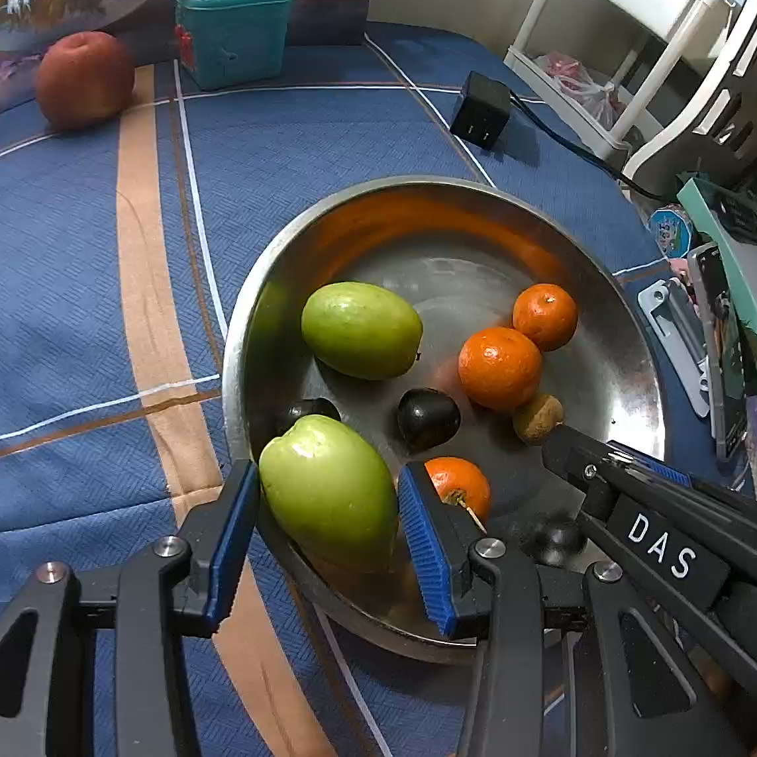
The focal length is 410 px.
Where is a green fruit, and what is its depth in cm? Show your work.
Location: (361, 330)
Edges: (301, 315), (420, 345)
Apparent span = √((420 − 301)² + (345 − 315)²) = 123 px
Real span ≈ 4.9 cm
Distance = focal length × real span ÷ apparent span = 410 × 4.9 ÷ 123 = 16.3 cm
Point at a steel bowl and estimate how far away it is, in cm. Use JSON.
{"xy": [629, 334], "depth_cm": 18.9}
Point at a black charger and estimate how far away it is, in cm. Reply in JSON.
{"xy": [480, 110], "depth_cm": 24.4}
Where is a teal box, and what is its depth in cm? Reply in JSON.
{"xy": [235, 32], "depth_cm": 21.6}
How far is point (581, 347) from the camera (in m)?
0.209
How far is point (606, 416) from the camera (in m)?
0.193
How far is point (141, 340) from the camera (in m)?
0.172
